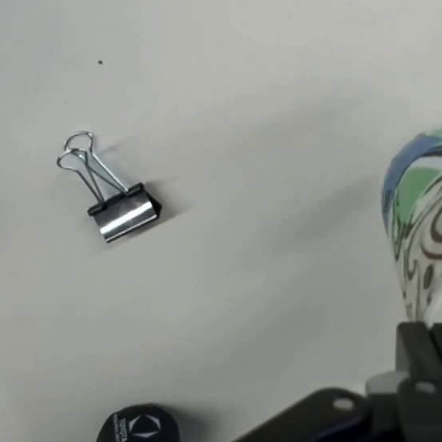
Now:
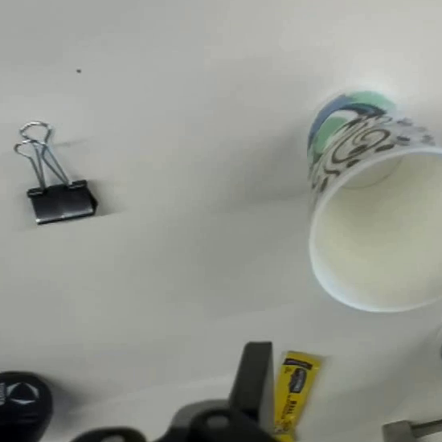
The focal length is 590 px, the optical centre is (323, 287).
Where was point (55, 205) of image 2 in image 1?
[118, 217]
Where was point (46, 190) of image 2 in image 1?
[105, 204]
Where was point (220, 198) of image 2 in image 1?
[287, 167]
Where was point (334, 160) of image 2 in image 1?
moved
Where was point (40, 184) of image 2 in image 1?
[97, 198]
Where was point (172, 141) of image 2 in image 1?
[218, 115]
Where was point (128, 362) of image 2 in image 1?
[239, 374]
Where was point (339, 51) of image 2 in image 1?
out of view
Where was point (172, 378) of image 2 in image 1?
[290, 383]
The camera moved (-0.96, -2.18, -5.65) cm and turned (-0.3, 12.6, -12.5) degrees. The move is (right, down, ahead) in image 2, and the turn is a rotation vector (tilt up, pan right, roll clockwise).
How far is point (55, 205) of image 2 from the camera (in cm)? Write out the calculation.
Match in image 1: (118, 217)
Lens distortion: small
Without the rotation = (118, 217) rotated by (0.3, -12.6, 12.5) degrees = (-18, 144)
Shift in x = -18 − 55 = -73 px
Pixels from centre = -18 − 323 = -341 px
Depth = (focal length × move right − pixels from centre × move ahead) / shift = (590 × (-0.96) − (-341) × (-5.65)) / (-73) = (-566.4 − 1926.65) / (-73) = -2493.05 / (-73) = 34.2 cm
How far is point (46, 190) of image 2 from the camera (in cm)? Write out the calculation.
Match in image 1: (105, 204)
Lens distortion: small
Without the rotation = (105, 204) rotated by (0.3, -12.6, 12.5) degrees = (-30, 126)
Shift in x = -30 − 46 = -76 px
Pixels from centre = -30 − 323 = -353 px
Depth = (focal length × move right − pixels from centre × move ahead) / shift = (590 × (-0.96) − (-353) × (-5.65)) / (-76) = (-566.4 − 1994.45) / (-76) = -2560.85 / (-76) = 33.7 cm
